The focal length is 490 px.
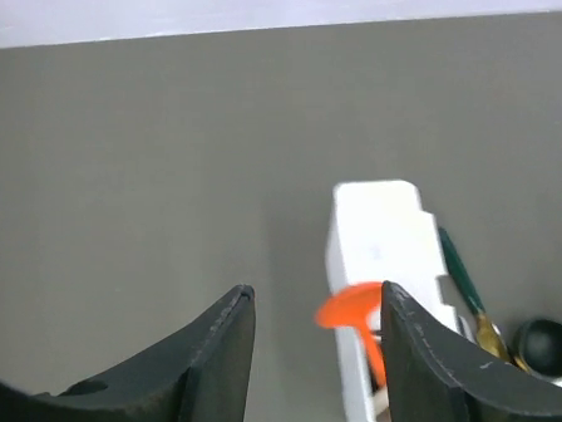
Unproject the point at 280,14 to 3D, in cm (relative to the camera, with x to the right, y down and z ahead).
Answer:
(0.0, -19.8, 50.4)

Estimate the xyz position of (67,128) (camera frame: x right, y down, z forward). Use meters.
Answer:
(-0.191, -0.073, 0.454)

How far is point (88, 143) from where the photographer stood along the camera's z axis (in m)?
0.448

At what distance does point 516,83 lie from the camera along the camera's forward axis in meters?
0.496

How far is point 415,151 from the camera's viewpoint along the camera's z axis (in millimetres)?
455

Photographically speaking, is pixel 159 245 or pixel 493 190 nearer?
pixel 159 245

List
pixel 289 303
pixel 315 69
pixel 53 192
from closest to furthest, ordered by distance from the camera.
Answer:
pixel 289 303 < pixel 53 192 < pixel 315 69

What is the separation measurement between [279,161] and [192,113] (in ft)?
0.310

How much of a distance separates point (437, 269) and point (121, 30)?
0.387 m

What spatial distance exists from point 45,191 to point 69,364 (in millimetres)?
149

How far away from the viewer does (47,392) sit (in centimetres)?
35.5

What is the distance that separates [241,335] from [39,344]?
31.0 cm

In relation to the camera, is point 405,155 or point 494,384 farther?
point 405,155

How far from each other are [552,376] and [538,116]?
26.2 centimetres

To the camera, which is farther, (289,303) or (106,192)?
(106,192)

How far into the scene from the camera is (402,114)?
473 mm

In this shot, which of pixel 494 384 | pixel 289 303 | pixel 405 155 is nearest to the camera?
pixel 494 384

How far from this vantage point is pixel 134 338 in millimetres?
374

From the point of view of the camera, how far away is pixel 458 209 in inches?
16.92

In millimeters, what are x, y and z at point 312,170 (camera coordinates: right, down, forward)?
(29, -36, 443)

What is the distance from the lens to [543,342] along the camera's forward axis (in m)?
0.361

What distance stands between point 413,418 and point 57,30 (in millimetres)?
508

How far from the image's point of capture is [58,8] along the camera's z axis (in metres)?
0.466
